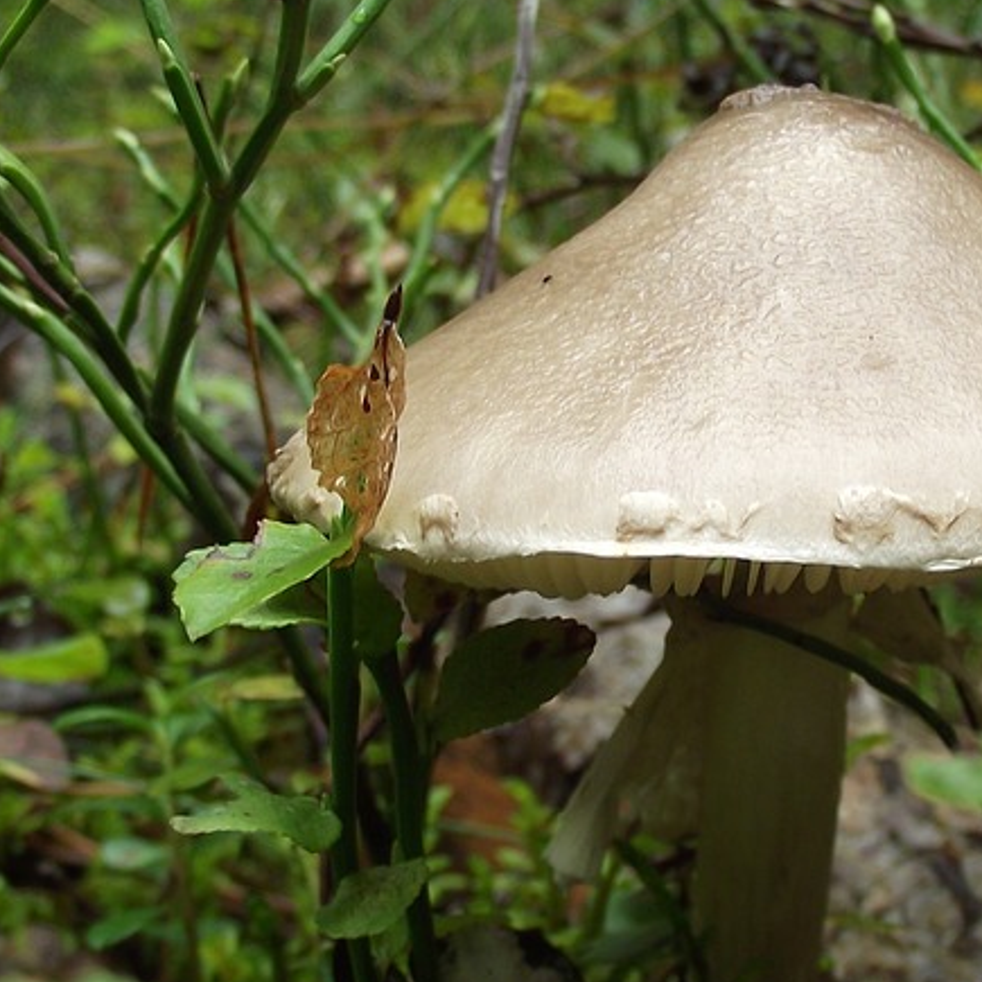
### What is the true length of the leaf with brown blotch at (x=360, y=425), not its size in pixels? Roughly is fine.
Roughly 20 millimetres

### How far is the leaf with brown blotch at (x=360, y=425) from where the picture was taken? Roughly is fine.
Roughly 156 millimetres

